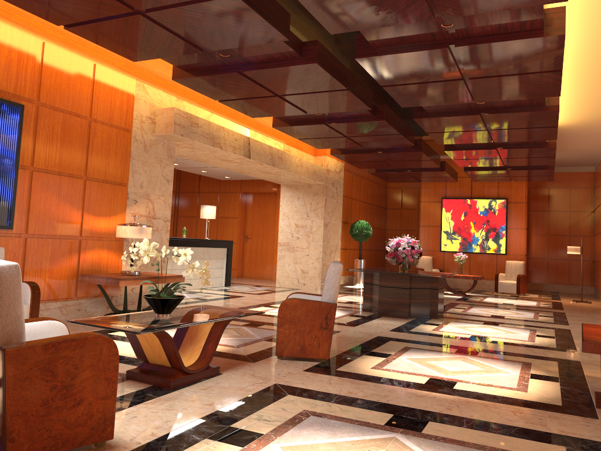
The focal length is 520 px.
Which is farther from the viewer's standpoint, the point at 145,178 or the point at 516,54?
the point at 145,178

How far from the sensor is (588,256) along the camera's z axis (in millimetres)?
16900

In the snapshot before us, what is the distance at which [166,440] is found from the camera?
2.88 metres

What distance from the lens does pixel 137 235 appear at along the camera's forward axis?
676 centimetres

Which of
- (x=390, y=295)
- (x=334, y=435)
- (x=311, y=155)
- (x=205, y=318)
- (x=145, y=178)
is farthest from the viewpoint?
(x=311, y=155)

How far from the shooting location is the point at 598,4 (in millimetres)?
6267

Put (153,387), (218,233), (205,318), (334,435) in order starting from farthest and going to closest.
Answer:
(218,233) → (205,318) → (153,387) → (334,435)

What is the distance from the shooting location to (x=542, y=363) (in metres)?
5.46

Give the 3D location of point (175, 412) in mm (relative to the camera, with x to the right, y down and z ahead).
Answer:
(-807, 1338, 3350)

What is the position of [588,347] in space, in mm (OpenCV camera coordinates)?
(2049, 1013, 3694)

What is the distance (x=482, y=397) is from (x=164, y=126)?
607 centimetres

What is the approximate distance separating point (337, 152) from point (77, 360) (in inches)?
395

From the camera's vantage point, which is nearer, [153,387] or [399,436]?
[399,436]

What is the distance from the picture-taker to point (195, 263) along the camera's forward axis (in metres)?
4.29

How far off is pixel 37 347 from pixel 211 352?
1970mm

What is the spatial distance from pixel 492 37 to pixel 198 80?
148 inches

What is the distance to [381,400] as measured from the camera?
3838 millimetres

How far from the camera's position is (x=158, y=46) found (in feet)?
19.4

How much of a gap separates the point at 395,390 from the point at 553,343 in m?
3.65

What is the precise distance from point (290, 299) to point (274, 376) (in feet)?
2.75

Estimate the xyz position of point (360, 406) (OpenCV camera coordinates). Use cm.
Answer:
(43, 143, 368)

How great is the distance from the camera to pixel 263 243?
16.1 meters

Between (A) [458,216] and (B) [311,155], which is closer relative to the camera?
(B) [311,155]
